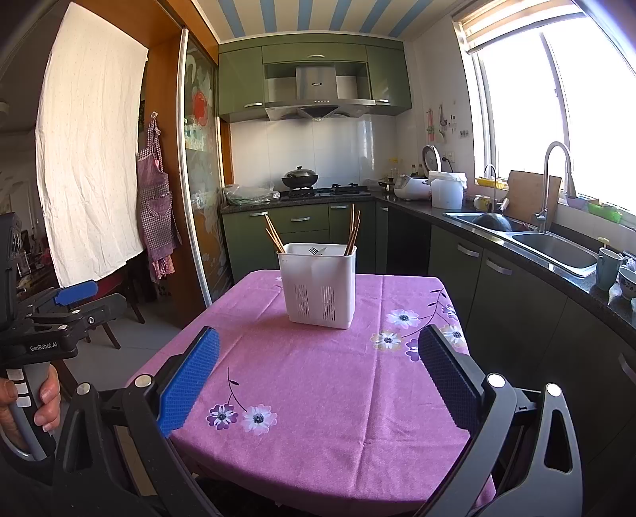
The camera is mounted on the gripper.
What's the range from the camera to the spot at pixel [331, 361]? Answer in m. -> 0.39
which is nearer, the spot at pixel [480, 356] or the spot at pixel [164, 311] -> spot at pixel [480, 356]
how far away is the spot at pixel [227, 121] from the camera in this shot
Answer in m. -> 1.99
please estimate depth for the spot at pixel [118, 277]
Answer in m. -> 1.53
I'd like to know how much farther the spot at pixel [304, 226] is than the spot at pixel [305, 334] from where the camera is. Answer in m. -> 1.51
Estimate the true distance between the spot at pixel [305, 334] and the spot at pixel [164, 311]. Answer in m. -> 2.00
